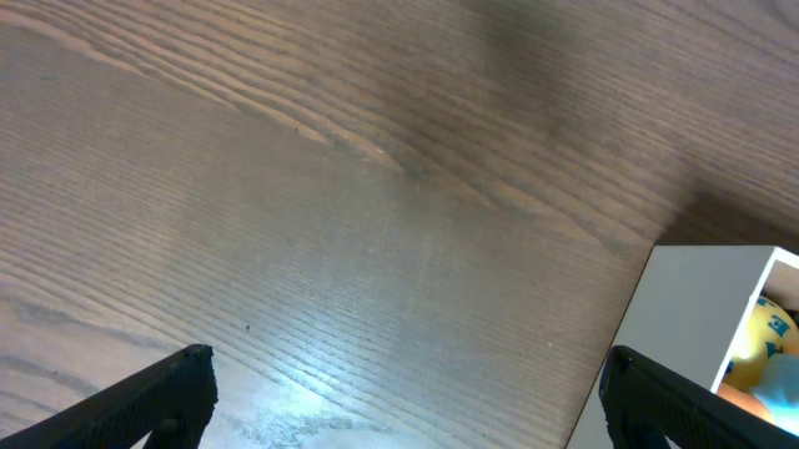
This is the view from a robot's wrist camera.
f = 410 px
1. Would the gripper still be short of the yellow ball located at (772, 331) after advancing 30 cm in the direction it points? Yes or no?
no
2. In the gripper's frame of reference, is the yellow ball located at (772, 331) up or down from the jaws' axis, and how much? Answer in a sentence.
The up/down move of the end effector in its own frame that lines it up with the yellow ball located at (772, 331) is 9.5 cm down.
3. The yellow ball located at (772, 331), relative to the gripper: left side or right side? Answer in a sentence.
In this image, the yellow ball located at (772, 331) sits on the gripper's right.
